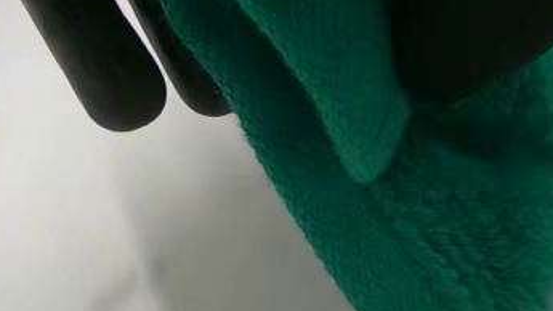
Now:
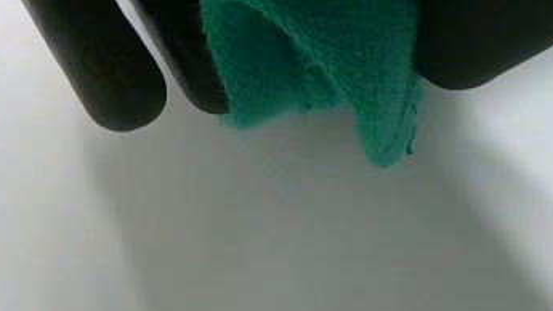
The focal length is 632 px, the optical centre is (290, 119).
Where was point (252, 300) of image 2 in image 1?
out of view
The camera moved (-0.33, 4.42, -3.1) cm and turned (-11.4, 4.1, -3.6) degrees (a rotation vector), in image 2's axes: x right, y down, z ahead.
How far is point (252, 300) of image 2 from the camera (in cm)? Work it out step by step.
Same point in image 1: out of view, so can't triangulate
Estimated depth ≈ 16.5 cm
